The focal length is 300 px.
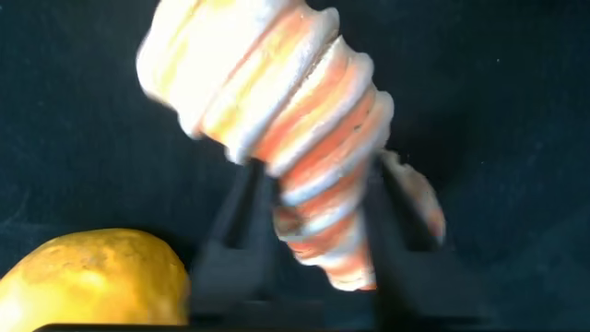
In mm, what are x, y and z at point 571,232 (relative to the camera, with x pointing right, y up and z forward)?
(149, -34, 159)

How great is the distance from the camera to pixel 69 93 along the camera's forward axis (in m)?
0.112

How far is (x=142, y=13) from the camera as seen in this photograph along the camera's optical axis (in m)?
0.103

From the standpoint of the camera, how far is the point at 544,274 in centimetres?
17.1

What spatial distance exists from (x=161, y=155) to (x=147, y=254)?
41mm

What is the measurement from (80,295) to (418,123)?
14.4 centimetres

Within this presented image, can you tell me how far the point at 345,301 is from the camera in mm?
165

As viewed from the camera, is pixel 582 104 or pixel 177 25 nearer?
pixel 177 25

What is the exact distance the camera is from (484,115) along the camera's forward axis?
13.0 cm

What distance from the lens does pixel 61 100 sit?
112 mm

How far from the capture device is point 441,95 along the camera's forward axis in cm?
12.5

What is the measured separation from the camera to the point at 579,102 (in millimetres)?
131

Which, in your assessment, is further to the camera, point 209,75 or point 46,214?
point 46,214

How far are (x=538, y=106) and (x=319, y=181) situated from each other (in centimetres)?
10.8

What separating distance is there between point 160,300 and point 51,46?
10.0 cm

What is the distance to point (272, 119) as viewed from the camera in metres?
0.092

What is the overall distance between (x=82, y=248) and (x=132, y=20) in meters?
0.086

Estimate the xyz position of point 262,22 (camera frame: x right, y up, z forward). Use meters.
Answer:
(-0.009, 0.041, 0.083)

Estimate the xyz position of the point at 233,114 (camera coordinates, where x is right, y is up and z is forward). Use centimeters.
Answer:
(-1.8, 1.7, 9.3)

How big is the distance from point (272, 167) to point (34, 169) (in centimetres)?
10.3
